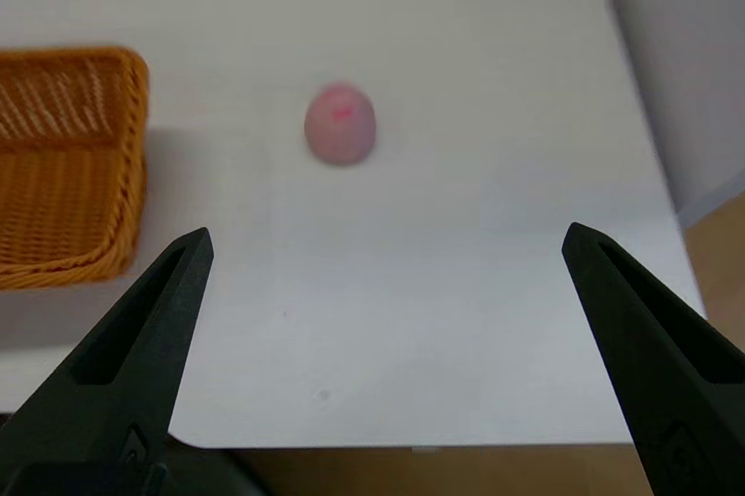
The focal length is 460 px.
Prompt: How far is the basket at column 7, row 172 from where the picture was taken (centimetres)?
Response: 38.5 centimetres

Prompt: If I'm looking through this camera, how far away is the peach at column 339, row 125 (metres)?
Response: 0.360 metres

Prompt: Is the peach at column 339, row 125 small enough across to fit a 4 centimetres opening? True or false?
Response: false

